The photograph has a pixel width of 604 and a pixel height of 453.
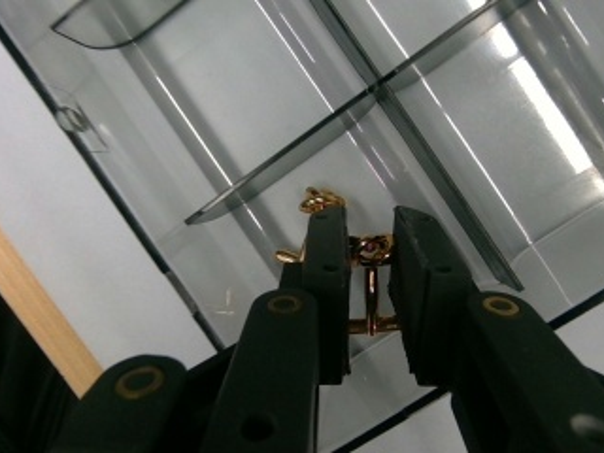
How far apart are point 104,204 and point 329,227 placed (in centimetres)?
8.2

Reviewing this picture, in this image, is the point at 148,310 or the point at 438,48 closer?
the point at 438,48

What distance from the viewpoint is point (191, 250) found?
0.435 ft

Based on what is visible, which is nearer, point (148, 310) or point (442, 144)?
point (442, 144)

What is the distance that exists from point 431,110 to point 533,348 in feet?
0.259

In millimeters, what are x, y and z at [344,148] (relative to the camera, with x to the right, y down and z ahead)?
(13, -23, 122)

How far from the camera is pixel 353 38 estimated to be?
0.375ft

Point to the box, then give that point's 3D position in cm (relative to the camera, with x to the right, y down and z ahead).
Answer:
(538, 123), at (6.8, -3.0, 11.3)

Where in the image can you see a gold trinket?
[370,253]

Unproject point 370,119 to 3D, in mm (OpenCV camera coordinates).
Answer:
(20, -31, 120)

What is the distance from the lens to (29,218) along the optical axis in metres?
0.141

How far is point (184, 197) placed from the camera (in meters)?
0.131

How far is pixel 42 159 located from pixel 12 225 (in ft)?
0.081

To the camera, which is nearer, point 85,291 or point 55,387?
point 85,291

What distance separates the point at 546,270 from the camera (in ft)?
0.385

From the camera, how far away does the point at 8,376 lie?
217 millimetres

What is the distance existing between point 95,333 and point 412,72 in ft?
0.430

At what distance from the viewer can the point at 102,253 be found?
0.454ft

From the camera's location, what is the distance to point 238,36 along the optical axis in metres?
0.123
